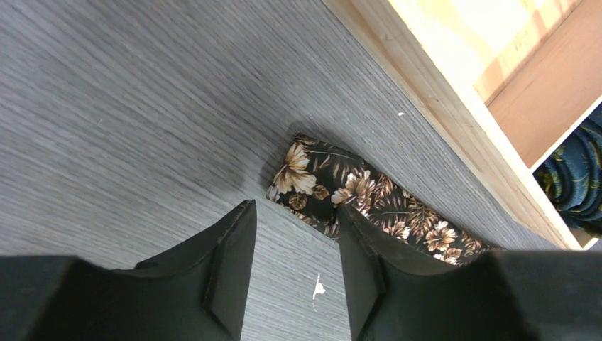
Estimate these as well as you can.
[request] distance gripper fingertips→the fabric seen at (324, 177)?
[reply] 2.1 cm.
[request] Tell me how much farther the gripper must advance to line up with the pale wooden compartment tray seen at (492, 63).
[reply] 7.3 cm.
[request] left/right distance from the fingertips to the pale wooden compartment tray seen at (492, 63)
[reply] Right 10.9 cm.
